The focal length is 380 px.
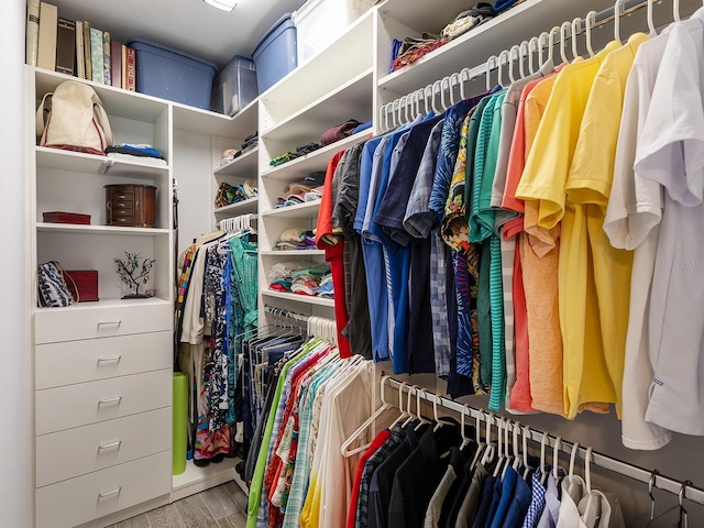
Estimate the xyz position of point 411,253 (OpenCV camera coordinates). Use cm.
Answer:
(16, -3, 104)

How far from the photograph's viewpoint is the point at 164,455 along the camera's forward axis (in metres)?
2.14

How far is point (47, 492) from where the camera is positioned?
180 cm

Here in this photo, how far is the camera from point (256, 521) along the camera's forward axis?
1517 millimetres

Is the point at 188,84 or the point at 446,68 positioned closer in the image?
the point at 446,68

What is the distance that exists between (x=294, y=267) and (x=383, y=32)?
3.99 feet

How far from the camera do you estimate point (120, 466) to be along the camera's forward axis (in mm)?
2012

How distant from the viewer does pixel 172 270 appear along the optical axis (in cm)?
218

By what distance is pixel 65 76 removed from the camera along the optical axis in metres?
1.88

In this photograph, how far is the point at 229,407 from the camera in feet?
6.88

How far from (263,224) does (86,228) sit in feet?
2.88

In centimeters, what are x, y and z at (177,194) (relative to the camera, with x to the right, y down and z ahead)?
(-119, -48, 262)

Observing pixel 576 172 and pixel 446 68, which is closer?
pixel 576 172

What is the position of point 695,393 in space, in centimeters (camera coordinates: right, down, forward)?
(55, 21, 62)

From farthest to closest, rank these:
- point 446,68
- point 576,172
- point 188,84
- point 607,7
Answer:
point 188,84 > point 446,68 > point 607,7 > point 576,172

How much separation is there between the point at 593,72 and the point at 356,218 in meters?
0.63

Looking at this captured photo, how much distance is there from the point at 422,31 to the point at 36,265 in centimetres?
208

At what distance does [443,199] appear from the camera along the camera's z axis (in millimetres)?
875

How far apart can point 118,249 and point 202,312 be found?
0.70 meters

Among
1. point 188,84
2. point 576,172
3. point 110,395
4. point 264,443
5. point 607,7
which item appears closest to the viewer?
point 576,172

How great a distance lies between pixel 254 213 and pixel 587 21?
2059 millimetres

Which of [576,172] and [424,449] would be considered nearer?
[576,172]

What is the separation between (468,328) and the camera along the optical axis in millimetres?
890
